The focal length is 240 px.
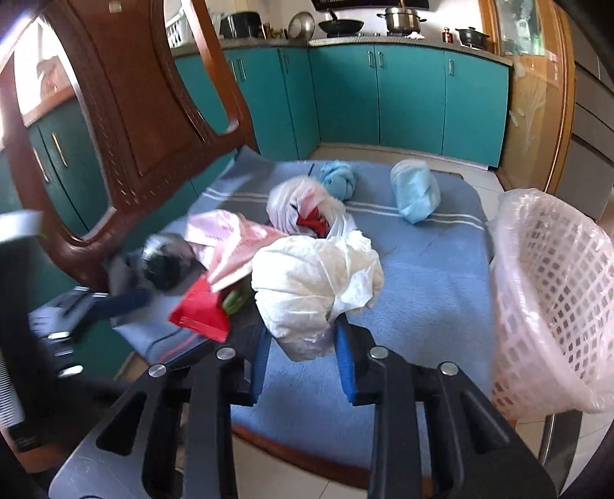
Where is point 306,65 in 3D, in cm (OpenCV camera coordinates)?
(1.3, -112.3, 112.7)

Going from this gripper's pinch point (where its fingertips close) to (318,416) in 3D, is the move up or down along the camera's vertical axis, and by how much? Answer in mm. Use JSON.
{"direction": "down", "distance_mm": 73}

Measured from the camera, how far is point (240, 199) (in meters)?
0.362

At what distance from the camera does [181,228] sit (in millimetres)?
332

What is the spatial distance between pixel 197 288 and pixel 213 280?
39 millimetres

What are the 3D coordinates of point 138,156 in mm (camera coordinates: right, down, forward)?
(-217, -122, 236)

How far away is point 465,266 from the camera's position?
0.189 meters

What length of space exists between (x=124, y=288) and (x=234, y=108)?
0.363 metres

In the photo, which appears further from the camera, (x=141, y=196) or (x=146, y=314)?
(x=141, y=196)

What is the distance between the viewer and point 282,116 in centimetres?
107.5

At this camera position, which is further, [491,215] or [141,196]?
[491,215]

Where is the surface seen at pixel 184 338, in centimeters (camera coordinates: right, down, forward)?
(-11.0, 8.2, 18.6)

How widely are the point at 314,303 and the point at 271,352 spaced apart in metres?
0.100

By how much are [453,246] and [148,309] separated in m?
0.335

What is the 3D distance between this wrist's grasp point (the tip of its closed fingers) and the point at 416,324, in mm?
96

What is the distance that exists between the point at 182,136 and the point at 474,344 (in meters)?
0.428

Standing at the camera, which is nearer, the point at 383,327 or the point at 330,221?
the point at 383,327

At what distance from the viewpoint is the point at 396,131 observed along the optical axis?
4.222 ft

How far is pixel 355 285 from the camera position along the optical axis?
0.094 meters

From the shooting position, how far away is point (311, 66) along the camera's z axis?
117.1 cm

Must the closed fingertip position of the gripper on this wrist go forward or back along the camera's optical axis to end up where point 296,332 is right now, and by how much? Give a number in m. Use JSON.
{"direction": "back", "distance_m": 0.034}

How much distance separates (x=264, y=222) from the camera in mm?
301

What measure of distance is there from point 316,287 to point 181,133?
0.332 meters

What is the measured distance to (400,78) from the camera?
1028mm

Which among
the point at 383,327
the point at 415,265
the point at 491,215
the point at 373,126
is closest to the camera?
the point at 383,327

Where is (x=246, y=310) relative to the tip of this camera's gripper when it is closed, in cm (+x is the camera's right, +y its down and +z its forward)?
(-4.8, 1.4, 5.8)

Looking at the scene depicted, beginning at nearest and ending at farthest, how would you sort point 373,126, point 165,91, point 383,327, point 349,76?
point 383,327
point 165,91
point 349,76
point 373,126
